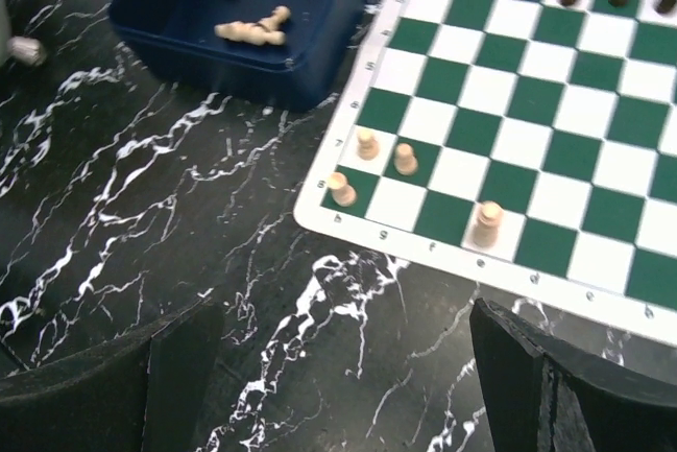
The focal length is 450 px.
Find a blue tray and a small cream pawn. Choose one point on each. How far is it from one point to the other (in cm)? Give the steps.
Blue tray: pixel (282, 77), depth ~ 33.6 cm
Small cream pawn: pixel (342, 192), depth ~ 33.2 cm
Difference across the image ~ 9.7 cm
Depth difference = 33.6 - 33.2 = 0.4 cm
Distance = sqrt(difference across the image**2 + depth difference**2) = sqrt(9.7**2 + 0.4**2) = 9.7 cm
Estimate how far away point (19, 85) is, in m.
0.440
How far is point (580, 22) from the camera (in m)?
0.359
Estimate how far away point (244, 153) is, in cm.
37.6
